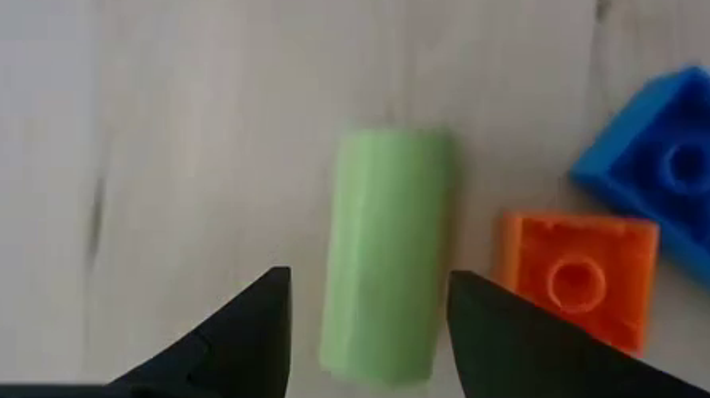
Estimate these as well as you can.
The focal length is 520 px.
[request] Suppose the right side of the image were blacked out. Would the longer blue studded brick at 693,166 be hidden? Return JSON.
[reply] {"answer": "yes"}
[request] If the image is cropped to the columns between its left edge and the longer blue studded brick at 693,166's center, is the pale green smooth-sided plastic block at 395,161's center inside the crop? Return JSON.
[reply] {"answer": "yes"}
